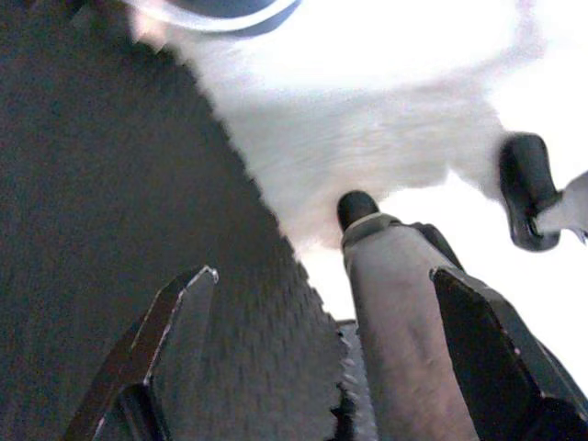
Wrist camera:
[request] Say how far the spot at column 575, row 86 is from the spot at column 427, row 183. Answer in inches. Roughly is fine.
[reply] 11 inches.
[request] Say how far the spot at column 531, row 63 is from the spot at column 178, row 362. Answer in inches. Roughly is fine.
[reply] 28 inches.
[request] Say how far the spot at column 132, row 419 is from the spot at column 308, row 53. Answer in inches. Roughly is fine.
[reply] 25 inches.
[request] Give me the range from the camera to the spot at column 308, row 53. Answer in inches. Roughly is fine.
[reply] 24 inches.
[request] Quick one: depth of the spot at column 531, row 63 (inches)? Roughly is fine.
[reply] 23 inches.
